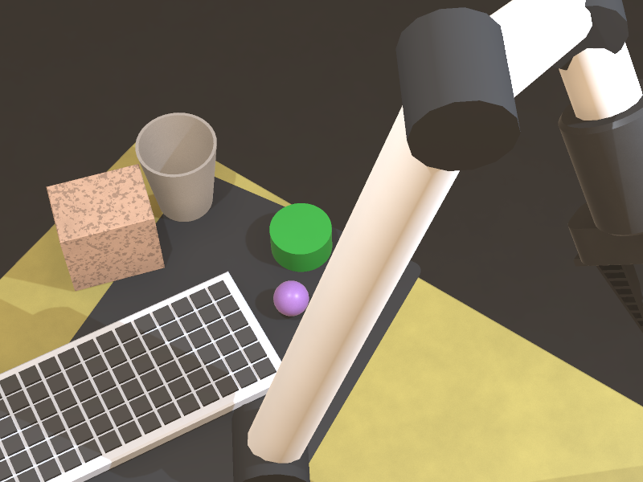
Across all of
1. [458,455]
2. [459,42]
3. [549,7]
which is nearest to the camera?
[459,42]

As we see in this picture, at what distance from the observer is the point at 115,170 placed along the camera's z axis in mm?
1309

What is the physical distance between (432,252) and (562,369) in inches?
31.55

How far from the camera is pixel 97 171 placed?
2168mm

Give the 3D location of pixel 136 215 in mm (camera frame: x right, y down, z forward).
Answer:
(-170, -23, 1280)

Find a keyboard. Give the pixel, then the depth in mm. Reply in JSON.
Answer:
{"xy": [133, 385], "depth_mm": 1258}

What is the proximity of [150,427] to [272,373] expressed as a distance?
4.71 inches

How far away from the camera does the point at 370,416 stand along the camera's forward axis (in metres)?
1.255

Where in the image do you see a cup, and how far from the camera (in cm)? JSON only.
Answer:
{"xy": [178, 155], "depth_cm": 137.9}

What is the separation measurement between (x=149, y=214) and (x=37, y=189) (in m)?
0.916

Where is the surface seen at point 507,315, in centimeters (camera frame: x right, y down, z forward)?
(26.7, 10.7, 200.7)

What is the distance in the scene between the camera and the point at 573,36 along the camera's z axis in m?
0.784

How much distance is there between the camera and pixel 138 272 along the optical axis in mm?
1341

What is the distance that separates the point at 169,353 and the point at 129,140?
3.200 feet

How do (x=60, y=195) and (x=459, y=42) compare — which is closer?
(x=459, y=42)

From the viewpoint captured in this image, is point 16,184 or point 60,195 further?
point 16,184

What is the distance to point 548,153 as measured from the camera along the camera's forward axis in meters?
2.168

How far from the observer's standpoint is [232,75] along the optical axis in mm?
2271

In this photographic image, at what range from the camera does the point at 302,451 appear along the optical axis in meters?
1.003
